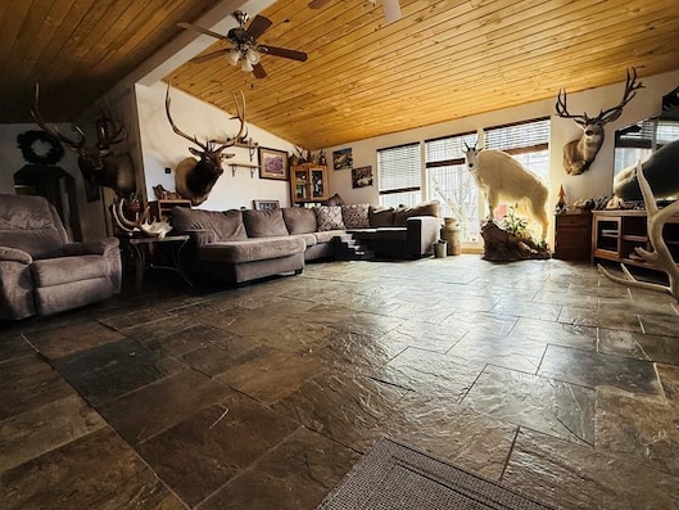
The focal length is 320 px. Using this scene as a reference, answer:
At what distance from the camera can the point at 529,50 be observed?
365cm

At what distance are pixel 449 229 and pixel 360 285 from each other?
2746 mm

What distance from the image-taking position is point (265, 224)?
16.4 feet

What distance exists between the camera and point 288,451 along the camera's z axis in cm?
106

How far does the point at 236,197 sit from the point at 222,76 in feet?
6.51

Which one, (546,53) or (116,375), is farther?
(546,53)

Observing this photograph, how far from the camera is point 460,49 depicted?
376cm

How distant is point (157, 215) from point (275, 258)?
2.21m

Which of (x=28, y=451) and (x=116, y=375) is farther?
(x=116, y=375)

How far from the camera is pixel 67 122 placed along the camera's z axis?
649cm

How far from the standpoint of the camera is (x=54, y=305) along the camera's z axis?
258cm

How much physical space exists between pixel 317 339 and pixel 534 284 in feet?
7.67

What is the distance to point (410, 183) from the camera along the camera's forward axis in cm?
626

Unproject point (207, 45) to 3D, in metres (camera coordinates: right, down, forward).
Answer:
(-1.53, -2.43, 3.72)

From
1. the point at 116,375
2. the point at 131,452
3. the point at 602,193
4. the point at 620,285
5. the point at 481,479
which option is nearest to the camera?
the point at 481,479

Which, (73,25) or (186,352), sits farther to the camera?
(73,25)

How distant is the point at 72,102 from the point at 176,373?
6093mm

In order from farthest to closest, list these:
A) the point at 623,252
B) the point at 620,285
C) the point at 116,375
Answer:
the point at 623,252, the point at 620,285, the point at 116,375

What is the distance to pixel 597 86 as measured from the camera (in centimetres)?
418

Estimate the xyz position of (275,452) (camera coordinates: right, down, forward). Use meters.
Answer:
(-0.21, 0.64, 1.06)

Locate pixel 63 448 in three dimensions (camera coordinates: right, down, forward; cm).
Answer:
(-94, 66, 113)

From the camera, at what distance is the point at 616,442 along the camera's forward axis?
3.32ft

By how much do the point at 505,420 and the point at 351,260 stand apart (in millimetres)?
4242
